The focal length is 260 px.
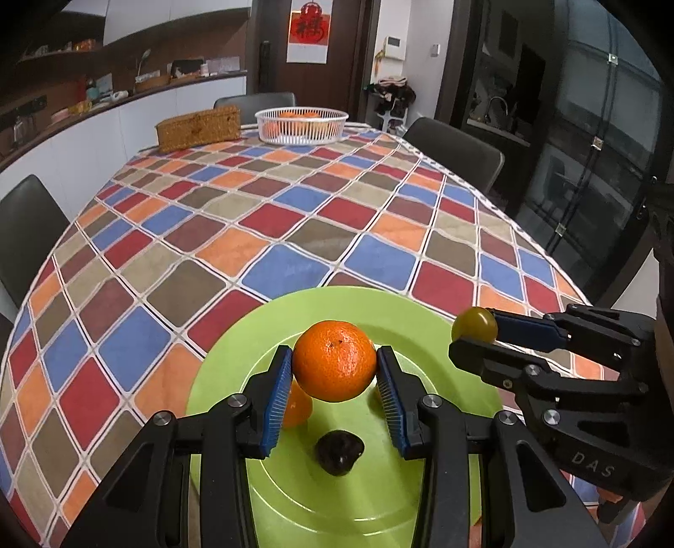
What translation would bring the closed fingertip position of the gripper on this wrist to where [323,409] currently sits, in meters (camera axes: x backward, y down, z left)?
(-0.030, 0.048, 0.007)

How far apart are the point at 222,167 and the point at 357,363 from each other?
50.8 cm

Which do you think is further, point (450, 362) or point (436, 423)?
point (450, 362)

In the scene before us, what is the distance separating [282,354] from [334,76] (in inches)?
92.86

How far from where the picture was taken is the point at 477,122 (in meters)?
1.535

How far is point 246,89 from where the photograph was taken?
1250 millimetres

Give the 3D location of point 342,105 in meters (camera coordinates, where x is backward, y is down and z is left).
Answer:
(-1.861, -1.574, -0.071)

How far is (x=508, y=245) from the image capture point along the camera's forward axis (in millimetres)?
348

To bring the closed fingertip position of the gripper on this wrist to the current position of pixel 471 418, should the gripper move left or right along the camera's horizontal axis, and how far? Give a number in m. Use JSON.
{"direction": "right", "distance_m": 0.046}

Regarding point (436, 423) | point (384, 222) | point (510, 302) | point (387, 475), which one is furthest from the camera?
point (384, 222)

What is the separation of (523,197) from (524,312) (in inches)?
48.48

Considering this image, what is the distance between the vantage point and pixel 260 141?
60.2 centimetres

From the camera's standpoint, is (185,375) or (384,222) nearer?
(185,375)

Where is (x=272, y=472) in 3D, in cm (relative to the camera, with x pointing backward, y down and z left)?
(-12.5, 11.3, 3.7)

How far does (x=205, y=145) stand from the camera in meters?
0.592

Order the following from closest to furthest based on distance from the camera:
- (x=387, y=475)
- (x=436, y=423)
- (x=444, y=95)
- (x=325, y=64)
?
(x=436, y=423), (x=387, y=475), (x=444, y=95), (x=325, y=64)

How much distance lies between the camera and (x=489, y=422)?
65mm

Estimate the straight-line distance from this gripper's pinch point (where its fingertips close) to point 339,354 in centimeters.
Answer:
3.0

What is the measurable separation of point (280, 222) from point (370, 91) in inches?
77.87

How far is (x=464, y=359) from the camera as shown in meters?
0.114

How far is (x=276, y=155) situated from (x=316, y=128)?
0.485ft

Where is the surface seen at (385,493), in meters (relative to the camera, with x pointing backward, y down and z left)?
(-0.121, 0.129, -0.032)

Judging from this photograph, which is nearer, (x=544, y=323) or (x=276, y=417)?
(x=276, y=417)

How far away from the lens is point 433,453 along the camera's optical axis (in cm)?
5.5

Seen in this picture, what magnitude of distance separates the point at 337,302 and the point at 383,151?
0.559 m

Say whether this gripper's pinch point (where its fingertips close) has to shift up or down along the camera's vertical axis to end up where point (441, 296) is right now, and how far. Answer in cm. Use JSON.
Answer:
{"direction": "up", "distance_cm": 2.4}

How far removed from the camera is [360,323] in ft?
0.669
